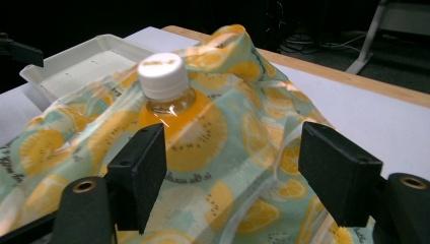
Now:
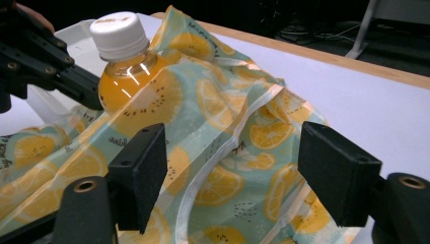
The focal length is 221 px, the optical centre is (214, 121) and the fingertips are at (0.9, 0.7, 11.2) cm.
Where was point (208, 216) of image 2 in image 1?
out of view
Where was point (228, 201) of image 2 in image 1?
[262, 230]
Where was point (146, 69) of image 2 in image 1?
[186, 107]
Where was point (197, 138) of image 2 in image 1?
[240, 174]
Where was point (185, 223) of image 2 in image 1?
out of view
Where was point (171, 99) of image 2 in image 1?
[216, 134]
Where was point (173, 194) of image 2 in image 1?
[215, 230]
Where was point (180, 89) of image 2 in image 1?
[225, 125]
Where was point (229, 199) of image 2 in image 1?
[263, 228]
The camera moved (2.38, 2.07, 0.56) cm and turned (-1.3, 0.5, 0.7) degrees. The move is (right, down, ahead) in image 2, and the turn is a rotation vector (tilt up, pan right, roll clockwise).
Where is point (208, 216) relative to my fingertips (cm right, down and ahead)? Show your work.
Same point in image 1: out of view, so can't triangulate
Depth by eye ≈ 15.4 cm
Right of the camera = (x − centre x) × depth ÷ focal length = (208 − 214) × 15.4 ÷ 221 = -0.4 cm
Down from the camera = (y − centre y) × depth ÷ focal length = (216 − 121) × 15.4 ÷ 221 = 6.6 cm
From the fingertips = (right, down, depth) − fingertips = (-0.4, 6.6, 15.4) − (0.9, 0.7, 11.2) = (-1.3, 5.9, 4.2) cm
Between the fingers? no
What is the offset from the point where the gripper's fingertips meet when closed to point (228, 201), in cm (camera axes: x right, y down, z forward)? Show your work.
Same point in image 1: (262, 230)
Lens distortion: small
Without the rotation = (262, 230) rotated by (1.3, -0.5, -0.7) degrees = (261, 223)
Disparity in x = 261 − 228 = 33 px
Pixels from centre = 261 − 214 = 47 px
Depth = (focal length × move right − pixels from centre × move ahead) ÷ disparity = (221 × 2.38 − 47 × 0.56) ÷ 33 = (525.98 − 26.32) ÷ 33 = 499.66 ÷ 33 = 15.1 cm
Right of the camera = (x − centre x) × depth ÷ focal length = (228 − 214) × 15.1 ÷ 221 = 1.0 cm
Down from the camera = (y − centre y) × depth ÷ focal length = (201 − 121) × 15.1 ÷ 221 = 5.5 cm
From the fingertips = (right, down, depth) − fingertips = (1.0, 5.5, 15.1) − (0.9, 0.7, 11.2) = (0.1, 4.8, 3.9) cm
Between the fingers? no
